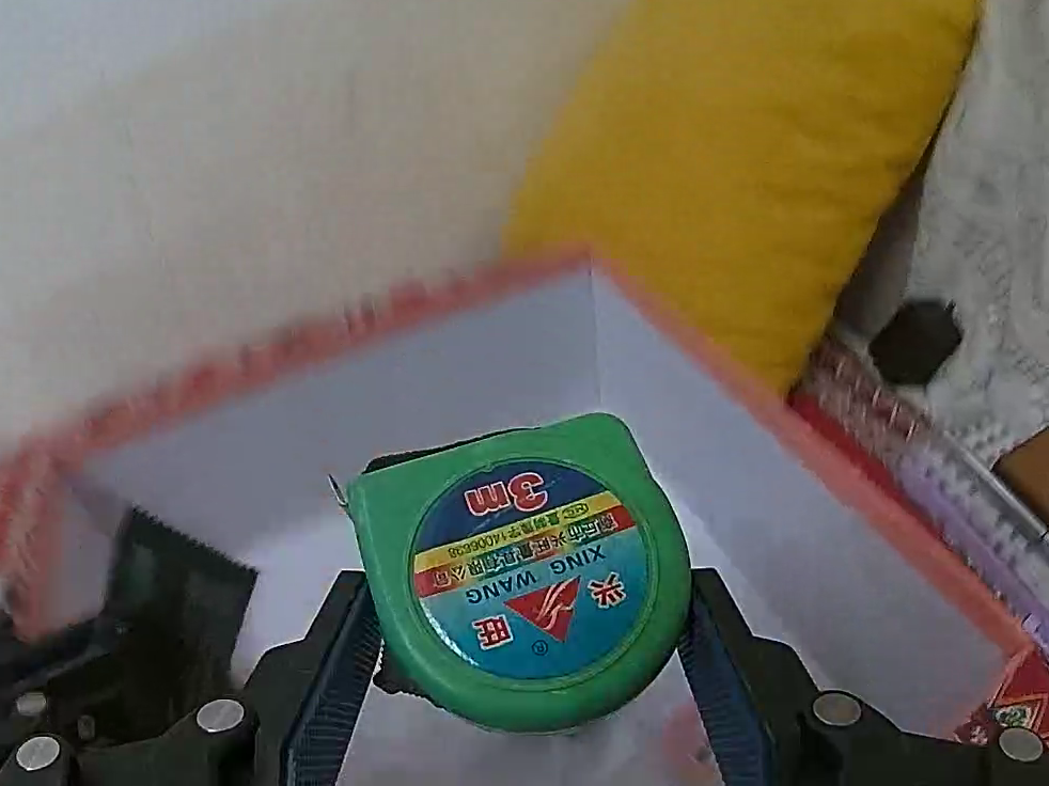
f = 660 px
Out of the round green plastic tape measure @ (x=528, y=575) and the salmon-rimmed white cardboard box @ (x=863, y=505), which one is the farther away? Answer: salmon-rimmed white cardboard box
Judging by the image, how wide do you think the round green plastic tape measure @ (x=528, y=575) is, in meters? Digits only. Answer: 0.051
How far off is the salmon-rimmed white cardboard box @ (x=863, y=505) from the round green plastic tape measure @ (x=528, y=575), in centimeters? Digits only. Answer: 17.6
